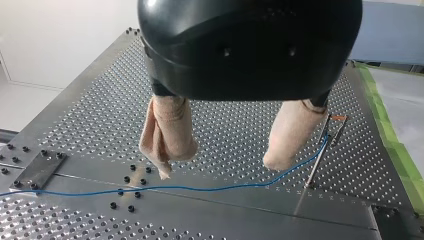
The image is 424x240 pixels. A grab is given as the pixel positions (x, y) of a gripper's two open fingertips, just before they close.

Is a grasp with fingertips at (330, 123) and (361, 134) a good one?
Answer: No

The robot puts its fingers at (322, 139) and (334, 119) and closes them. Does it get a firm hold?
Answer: Yes

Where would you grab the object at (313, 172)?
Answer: [[316, 125], [347, 137]]

